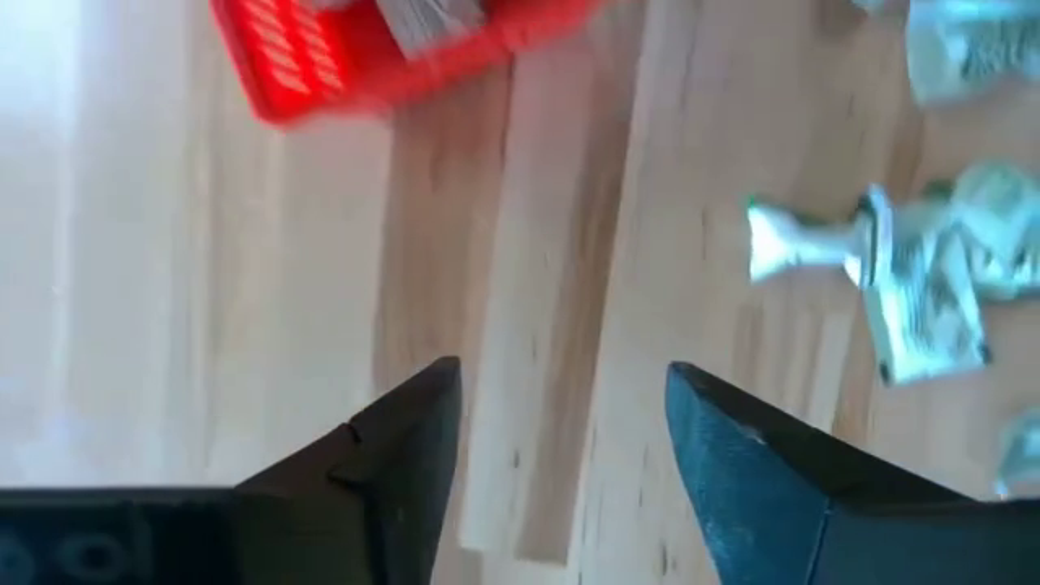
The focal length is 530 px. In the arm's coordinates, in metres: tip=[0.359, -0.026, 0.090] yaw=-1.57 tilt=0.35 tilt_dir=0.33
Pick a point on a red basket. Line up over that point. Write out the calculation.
Red basket: at (319, 59)
Where the gripper would land: (580, 344)
Offset right in the picture ≈ -0.084 m
Offset up in the picture ≈ 0.097 m
Picture right, in the arm's axes = (cos(yaw), sin(yaw)) = (cos(-1.57), sin(-1.57)) = (0.001, -1.000)
Picture up, in the arm's axes = (-sin(yaw), cos(yaw)) = (1.000, 0.001)
Move = offset right × picture right + offset up × picture up = -0.084 × (0.001, -1.000) + 0.097 × (1.000, 0.001) = (0.097, 0.084) m
Target = tip + move = (0.359, -0.026) + (0.097, 0.084) = (0.456, 0.058) m
Distance to move = √(0.097² + 0.084²) = 0.128 m
Lined up already (within 0.02 m)? 0.128 ≥ 0.02, so no
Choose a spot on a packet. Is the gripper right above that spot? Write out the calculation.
Packet: at (972, 38)
Where the gripper would land: (580, 344)
Offset right in the picture ≈ 0.130 m
Offset up in the picture ≈ 0.102 m
Picture right, in the arm's axes = (cos(yaw), sin(yaw)) = (cos(-1.57), sin(-1.57)) = (0.001, -1.000)
Picture up, in the arm's axes = (-sin(yaw), cos(yaw)) = (1.000, 0.001)
Move = offset right × picture right + offset up × picture up = 0.130 × (0.001, -1.000) + 0.102 × (1.000, 0.001) = (0.102, -0.130) m
Target = tip + move = (0.359, -0.026) + (0.102, -0.130) = (0.461, -0.156) m
Distance to move = √(0.102² + (-0.130)²) = 0.165 m
Lined up (within 0.02 m)? 0.165 ≥ 0.02, so no
